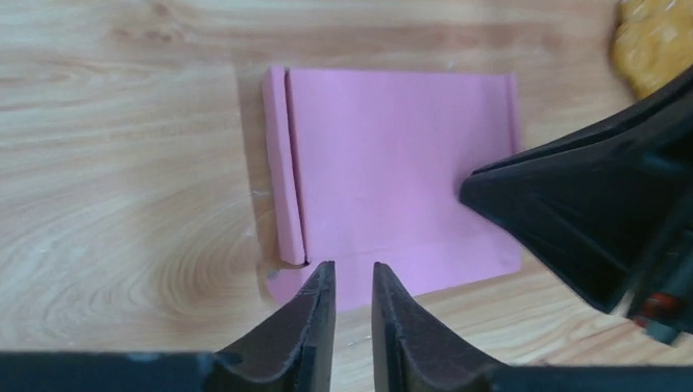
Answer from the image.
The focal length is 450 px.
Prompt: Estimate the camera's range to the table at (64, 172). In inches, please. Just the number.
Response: 6.8

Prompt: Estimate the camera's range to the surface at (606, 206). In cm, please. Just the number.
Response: 15.6

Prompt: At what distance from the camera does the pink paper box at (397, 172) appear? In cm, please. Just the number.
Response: 20.5

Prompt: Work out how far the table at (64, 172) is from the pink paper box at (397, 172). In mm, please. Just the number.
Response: 135

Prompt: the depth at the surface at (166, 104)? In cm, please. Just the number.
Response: 18.9

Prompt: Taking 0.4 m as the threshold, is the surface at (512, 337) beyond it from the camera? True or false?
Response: false

